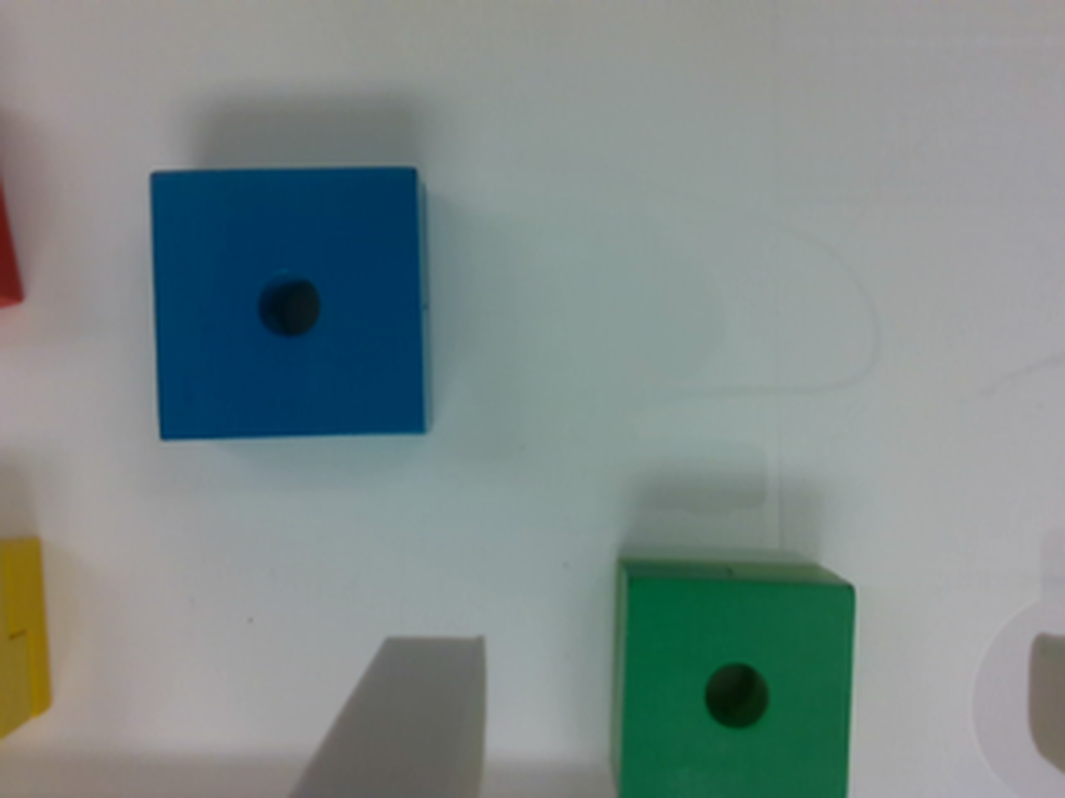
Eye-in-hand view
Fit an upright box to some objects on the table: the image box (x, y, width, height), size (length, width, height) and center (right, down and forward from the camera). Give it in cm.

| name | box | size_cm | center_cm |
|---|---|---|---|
| blue cube | [150, 170, 279, 269] | [6.9, 6.9, 2.9] | [-6.2, -2.5, 27.9] |

